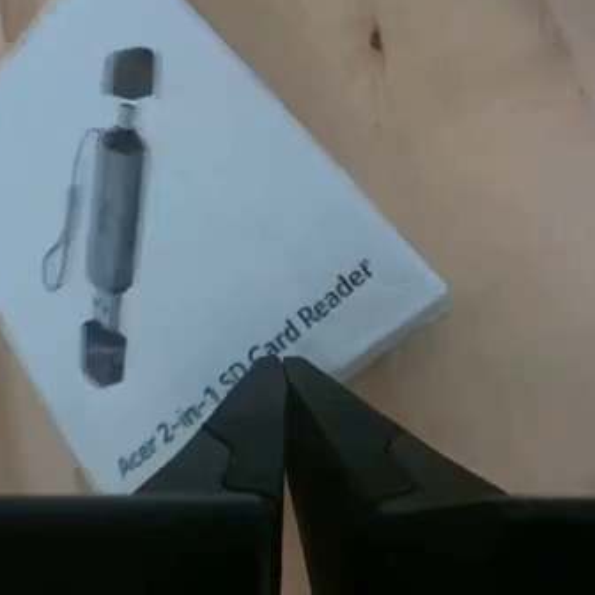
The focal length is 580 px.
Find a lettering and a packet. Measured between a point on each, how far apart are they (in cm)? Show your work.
Lettering: pixel (324, 303), depth ≈ 10.8 cm
Packet: pixel (174, 224), depth ≈ 12.3 cm
Offset in the image plane ≈ 3.4 cm
Depth offset = 12.3 − 10.8 = 1.5 cm
Distance = √(offset in the image plane² + depth offset²) = √(3.4² + 1.5²) = 3.7 cm
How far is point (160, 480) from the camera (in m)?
0.061
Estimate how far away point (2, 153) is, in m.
0.144
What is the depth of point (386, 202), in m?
0.120
